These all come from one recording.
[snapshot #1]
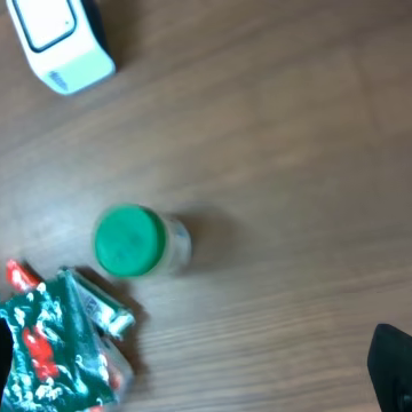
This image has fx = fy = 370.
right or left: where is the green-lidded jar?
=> left
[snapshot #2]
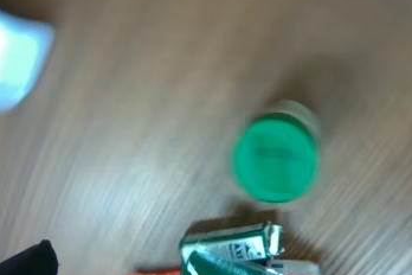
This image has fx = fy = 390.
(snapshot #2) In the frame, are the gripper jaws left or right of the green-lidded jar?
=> left
